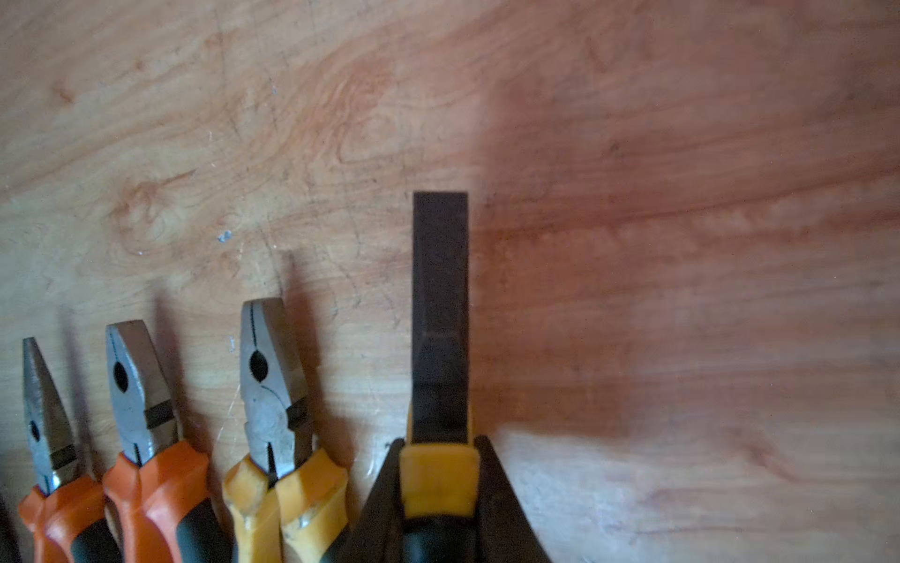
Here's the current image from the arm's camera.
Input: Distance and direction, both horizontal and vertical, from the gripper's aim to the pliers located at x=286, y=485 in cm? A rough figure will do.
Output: About 6 cm to the left and 3 cm down.
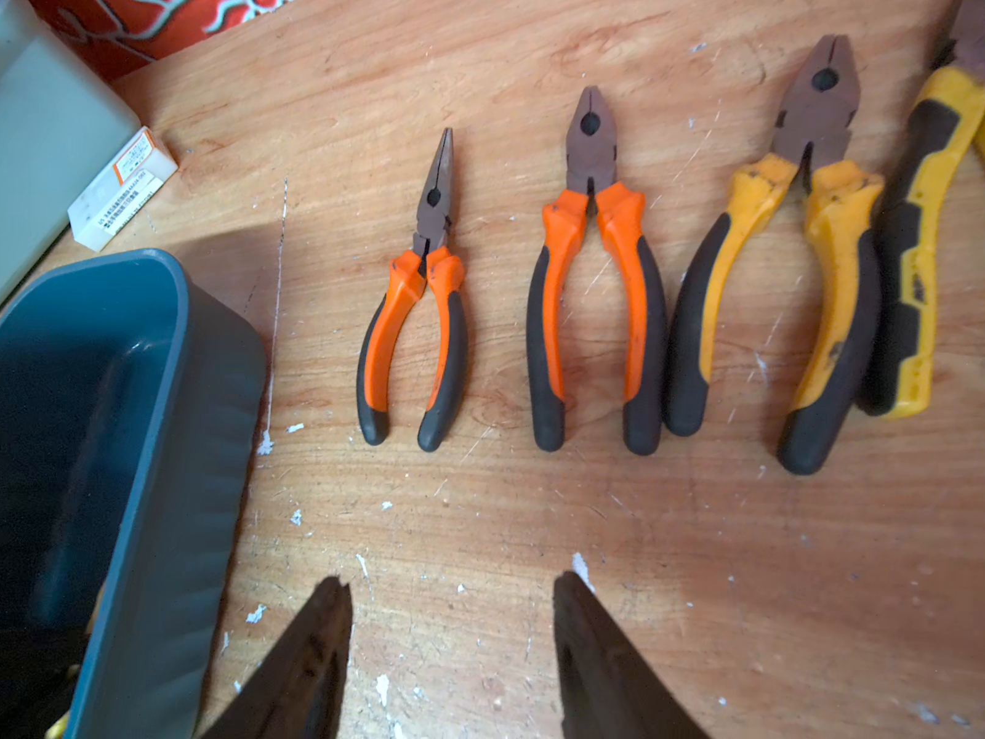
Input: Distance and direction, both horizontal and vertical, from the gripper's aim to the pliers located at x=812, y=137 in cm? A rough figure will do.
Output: About 14 cm to the right and 9 cm up.
